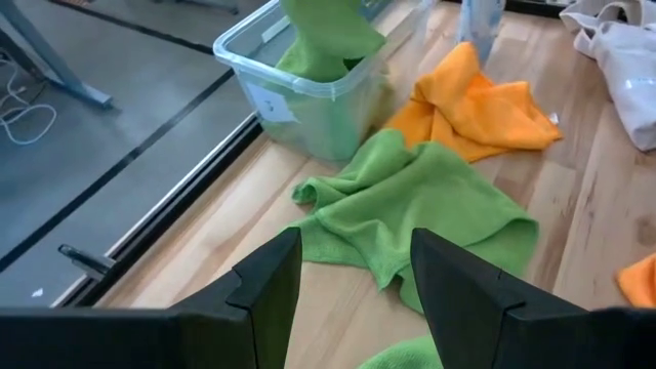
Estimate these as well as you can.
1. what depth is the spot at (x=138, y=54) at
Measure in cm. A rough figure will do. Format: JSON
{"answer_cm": 243}
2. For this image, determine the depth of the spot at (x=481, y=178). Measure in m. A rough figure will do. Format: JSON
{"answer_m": 0.39}
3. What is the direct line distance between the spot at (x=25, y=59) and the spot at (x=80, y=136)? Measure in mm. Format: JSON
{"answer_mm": 847}
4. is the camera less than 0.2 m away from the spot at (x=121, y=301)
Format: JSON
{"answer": false}
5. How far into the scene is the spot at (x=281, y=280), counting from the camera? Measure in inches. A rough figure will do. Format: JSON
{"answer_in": 3}
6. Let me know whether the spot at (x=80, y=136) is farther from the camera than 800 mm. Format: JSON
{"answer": true}
